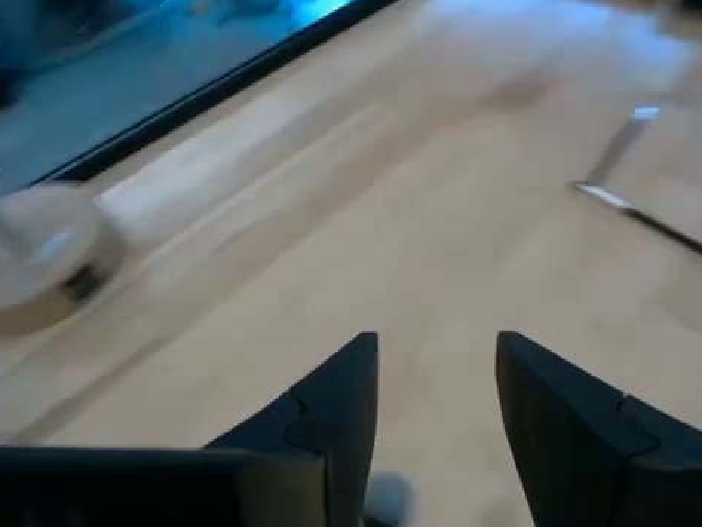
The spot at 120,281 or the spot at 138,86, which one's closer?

The spot at 120,281, by the look of it.

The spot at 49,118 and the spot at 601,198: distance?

Around 269cm, point to point.

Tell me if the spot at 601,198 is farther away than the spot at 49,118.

No

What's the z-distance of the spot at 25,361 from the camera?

The spot at 25,361 sits about 38cm away.

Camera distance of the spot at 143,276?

The camera is 41cm from the spot at 143,276.

